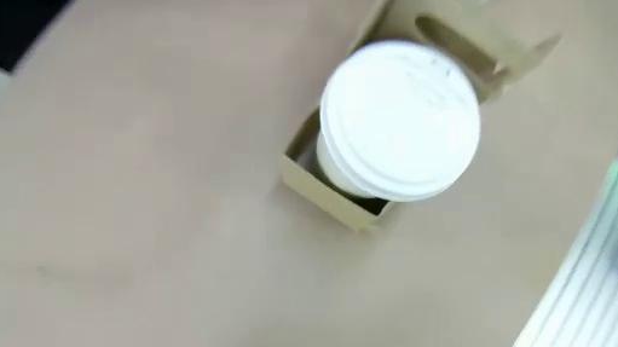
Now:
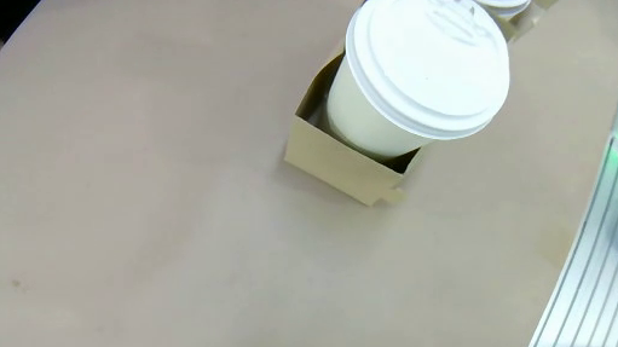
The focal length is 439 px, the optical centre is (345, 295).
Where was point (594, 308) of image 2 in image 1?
[588, 329]
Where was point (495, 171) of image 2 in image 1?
[490, 197]
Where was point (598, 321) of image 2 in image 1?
[590, 340]
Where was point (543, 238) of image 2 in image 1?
[531, 264]
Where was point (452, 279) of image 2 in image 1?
[438, 297]
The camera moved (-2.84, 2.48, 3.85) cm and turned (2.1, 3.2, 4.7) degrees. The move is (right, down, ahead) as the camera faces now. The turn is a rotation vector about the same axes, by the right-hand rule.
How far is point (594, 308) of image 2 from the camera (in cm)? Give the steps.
In image 1: (588, 329)
Lens distortion: too large to triangulate
Depth ≈ 58.3 cm
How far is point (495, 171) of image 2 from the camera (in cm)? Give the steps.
In image 1: (490, 197)
Lens distortion: too large to triangulate
Depth ≈ 39.4 cm
